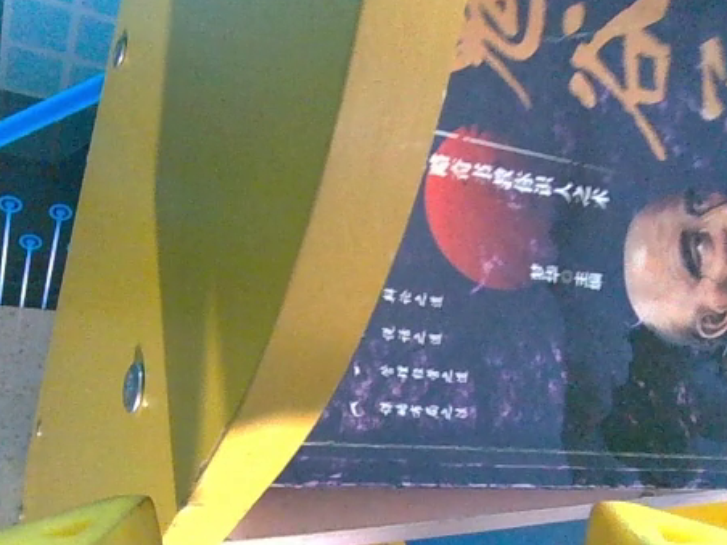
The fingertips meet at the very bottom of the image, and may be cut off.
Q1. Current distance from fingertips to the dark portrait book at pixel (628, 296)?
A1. That's about 0.098m.

